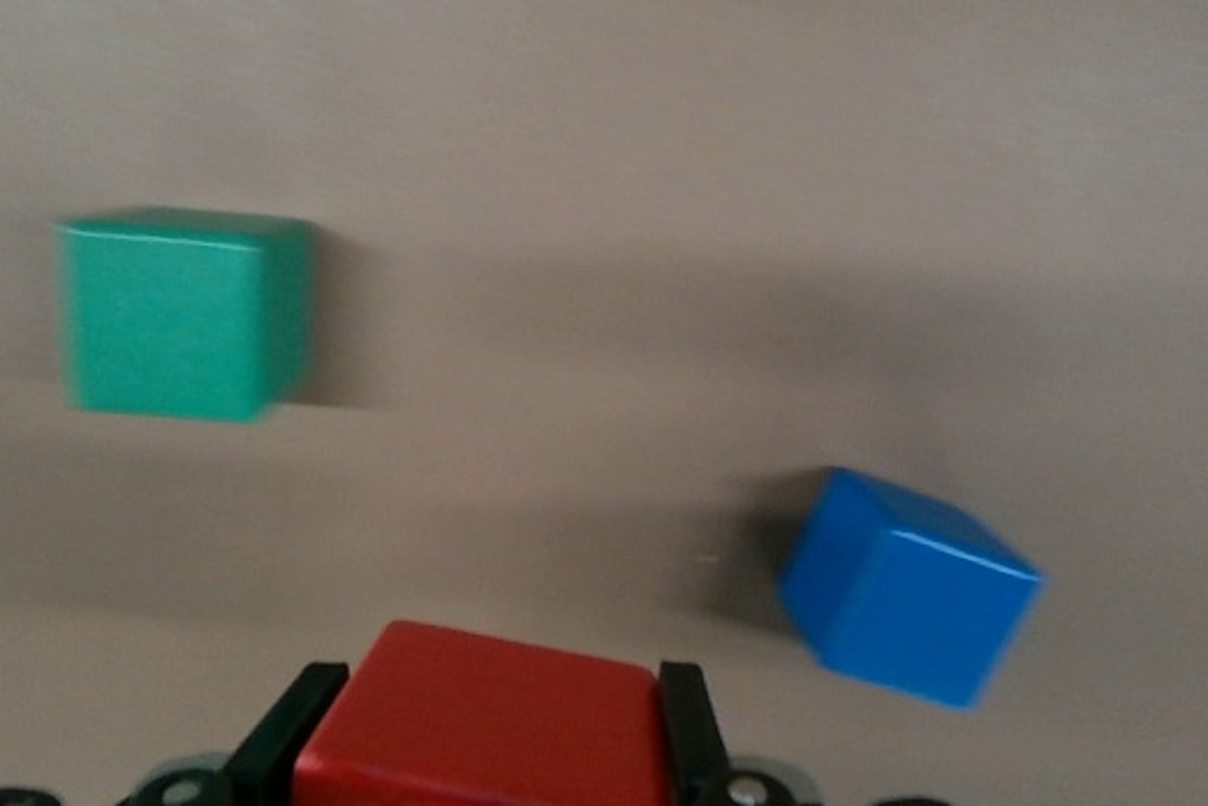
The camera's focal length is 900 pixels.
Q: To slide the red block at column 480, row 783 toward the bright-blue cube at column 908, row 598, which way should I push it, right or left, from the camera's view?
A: right
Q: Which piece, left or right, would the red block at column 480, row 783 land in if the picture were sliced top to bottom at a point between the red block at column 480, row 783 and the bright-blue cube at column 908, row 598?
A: left
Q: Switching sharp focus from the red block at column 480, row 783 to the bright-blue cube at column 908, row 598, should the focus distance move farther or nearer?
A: farther
